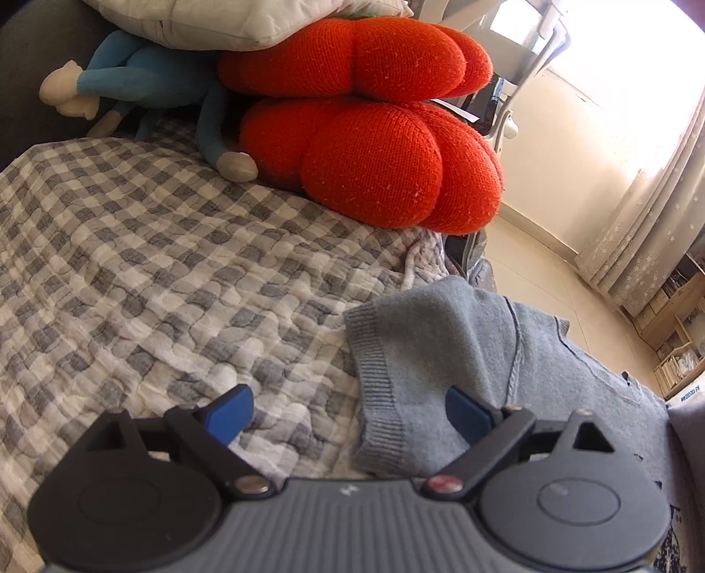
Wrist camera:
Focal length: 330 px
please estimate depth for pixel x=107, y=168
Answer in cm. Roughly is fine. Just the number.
25
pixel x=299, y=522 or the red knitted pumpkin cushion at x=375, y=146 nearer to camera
pixel x=299, y=522
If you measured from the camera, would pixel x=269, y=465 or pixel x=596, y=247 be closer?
pixel x=269, y=465
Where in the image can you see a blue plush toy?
x=131, y=83
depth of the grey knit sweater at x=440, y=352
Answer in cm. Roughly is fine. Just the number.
20
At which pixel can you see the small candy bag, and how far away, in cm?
No small candy bag in view
